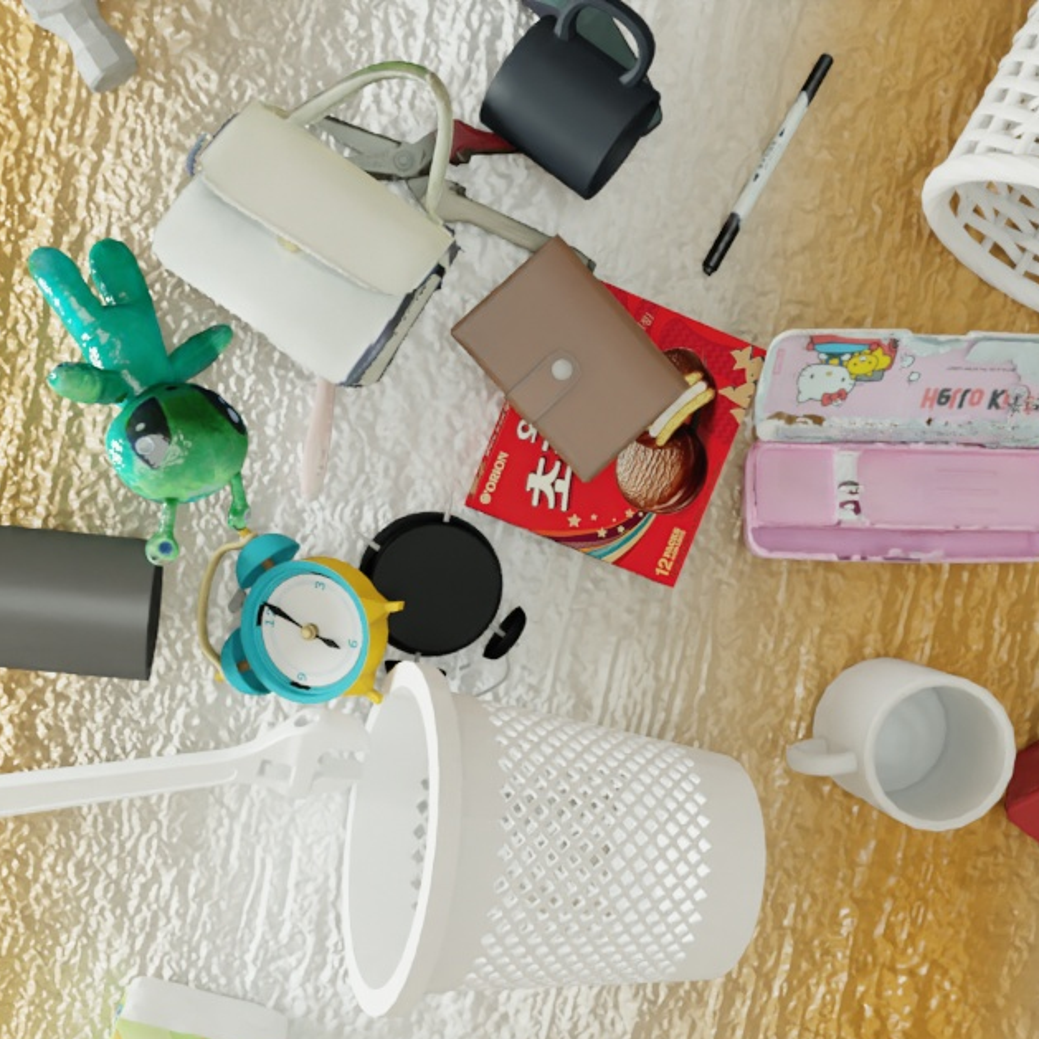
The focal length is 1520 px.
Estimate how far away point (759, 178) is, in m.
0.918
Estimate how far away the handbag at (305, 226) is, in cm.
85.1
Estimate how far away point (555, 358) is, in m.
0.877
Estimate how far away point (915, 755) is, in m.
0.876
